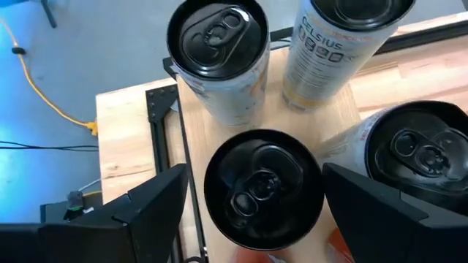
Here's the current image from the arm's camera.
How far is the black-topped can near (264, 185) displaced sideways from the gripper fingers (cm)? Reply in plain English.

The left/right displacement of the black-topped can near (264, 185) relative to the tool tip is 0.3 cm to the right.

